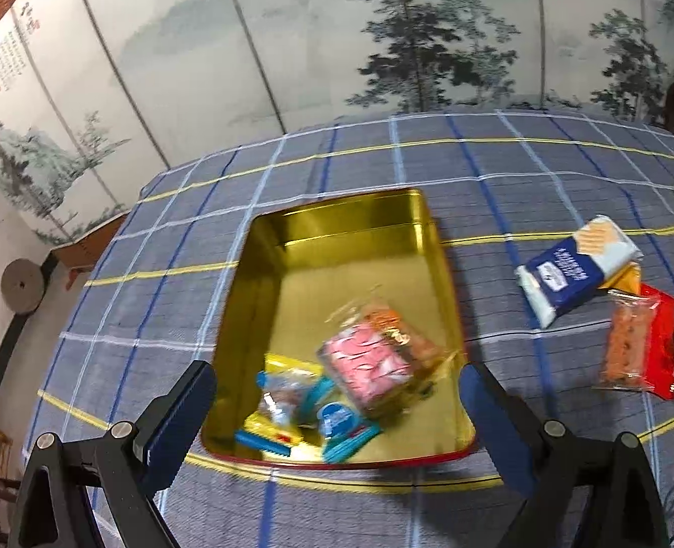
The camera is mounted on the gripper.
**Please tell me the depth of pixel column 235, row 304 as seen from the camera. Reply in plain English.**
It's roughly 25.7 cm from the lens.

**Please tell me the depth of pixel column 371, row 78 as seen from the camera. Reply in plain English.**
It's roughly 83.9 cm from the lens.

**Please tell me the depth of pixel column 182, row 187 as seen from the camera. Reply in plain English.**
It's roughly 54.1 cm from the lens.

**Please tell me the depth of pixel column 507, row 289 as seen from the camera. Reply in plain English.**
It's roughly 24.3 cm from the lens.

